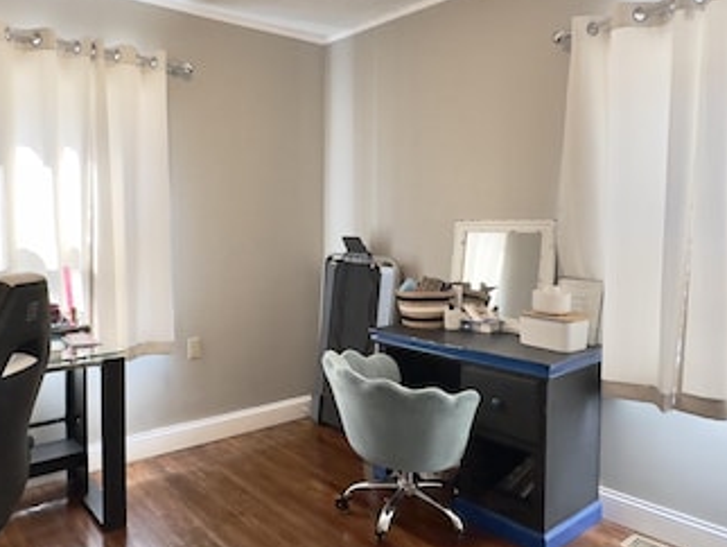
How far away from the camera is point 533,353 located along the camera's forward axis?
244cm

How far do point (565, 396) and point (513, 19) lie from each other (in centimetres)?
173

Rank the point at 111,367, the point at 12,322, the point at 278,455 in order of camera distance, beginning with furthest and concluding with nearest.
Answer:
the point at 278,455, the point at 111,367, the point at 12,322

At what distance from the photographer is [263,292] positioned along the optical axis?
357 centimetres

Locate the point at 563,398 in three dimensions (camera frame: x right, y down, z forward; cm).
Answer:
(74, 48, 244)

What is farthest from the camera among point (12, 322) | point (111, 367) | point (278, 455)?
point (278, 455)

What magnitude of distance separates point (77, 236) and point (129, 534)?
134 centimetres

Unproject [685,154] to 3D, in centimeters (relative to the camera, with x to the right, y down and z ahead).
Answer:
(112, -43, 230)

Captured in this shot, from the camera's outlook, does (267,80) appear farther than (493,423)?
Yes

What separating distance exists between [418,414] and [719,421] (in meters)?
1.07

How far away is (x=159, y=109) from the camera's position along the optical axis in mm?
2850

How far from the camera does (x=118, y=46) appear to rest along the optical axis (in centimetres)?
271

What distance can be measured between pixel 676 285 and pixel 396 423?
113 centimetres

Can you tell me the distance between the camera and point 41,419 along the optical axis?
105 inches

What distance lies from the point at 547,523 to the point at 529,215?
131cm

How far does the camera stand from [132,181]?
9.18 ft

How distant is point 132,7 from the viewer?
2.84 metres

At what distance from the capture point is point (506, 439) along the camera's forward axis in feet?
8.10

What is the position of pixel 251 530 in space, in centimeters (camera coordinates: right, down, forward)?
(-48, 105, 242)

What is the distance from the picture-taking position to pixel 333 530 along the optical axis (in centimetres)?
247

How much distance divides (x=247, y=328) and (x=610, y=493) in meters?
2.00

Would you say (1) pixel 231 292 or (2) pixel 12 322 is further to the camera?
(1) pixel 231 292

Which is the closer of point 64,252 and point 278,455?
point 64,252
